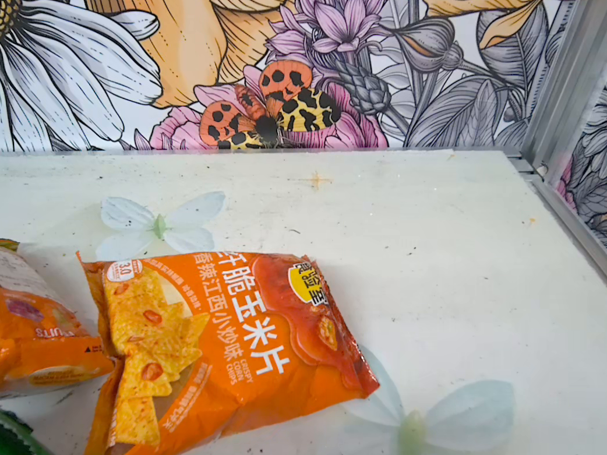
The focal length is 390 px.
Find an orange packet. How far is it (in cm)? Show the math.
Location: (226, 336)
Edges: (212, 252), (228, 434)
Apparent size = √((228 − 212)² + (434 − 252)²) = 183 px
Actual size ≈ 9.8 cm
Distance from the camera = focal length × actual size / apparent size = 390 × 9.8 / 183 = 20.9 cm
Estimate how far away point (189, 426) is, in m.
0.165
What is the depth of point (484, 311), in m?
0.263
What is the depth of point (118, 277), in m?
0.217
